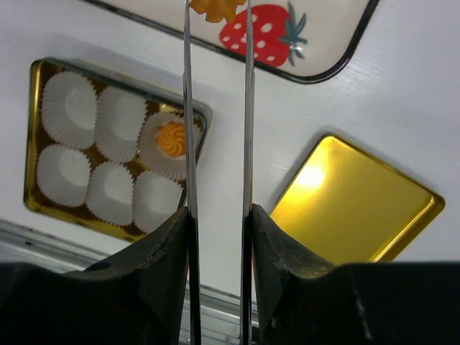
**Tapping the white paper cup seen at (x=152, y=160) on its right edge sends it which way, toward the centre or away from the centre of the image?**
away from the centre

**Which side should I shove the white paper cup seen at (x=152, y=160) from, right or left, so it slides out of the frame across the closer side edge?**
right

